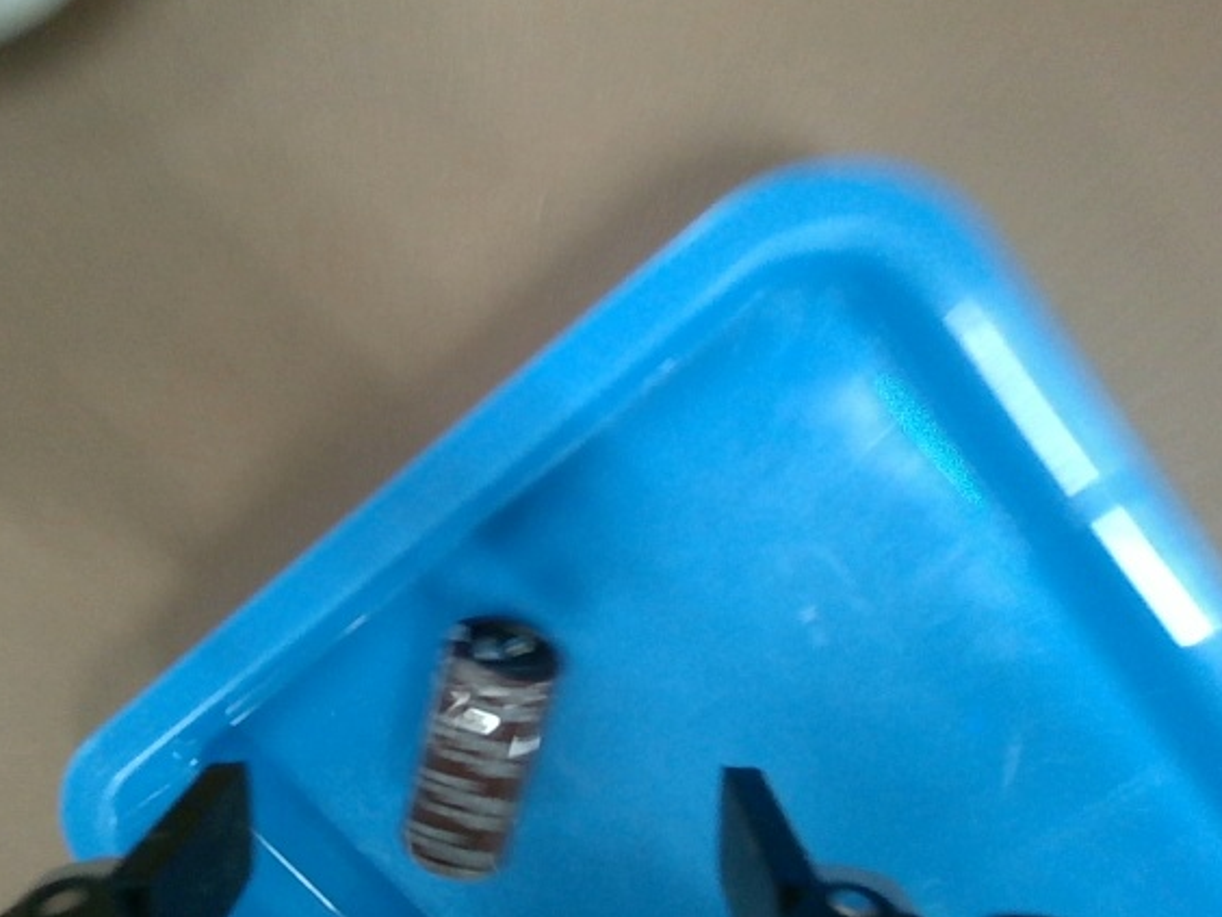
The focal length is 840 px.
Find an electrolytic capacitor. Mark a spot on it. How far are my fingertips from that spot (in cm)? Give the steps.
Where the fingertips would meet: at (485, 816), depth ≈ 16.4 cm
Electrolytic capacitor: at (482, 746), depth ≈ 20.4 cm
Ahead = object depth - fingertip depth = 20.4 - 16.4 = 4.0 cm
Right of the fingertips ≈ -0.3 cm
Down from the fingertips ≈ -0.2 cm
Straight-line distance = √(ahead² + right² + down²) = √(4.0² + (-0.3)² + (-0.2)²) = 4.0 cm
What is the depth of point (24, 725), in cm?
24.5
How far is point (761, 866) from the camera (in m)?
0.121
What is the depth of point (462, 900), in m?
0.246
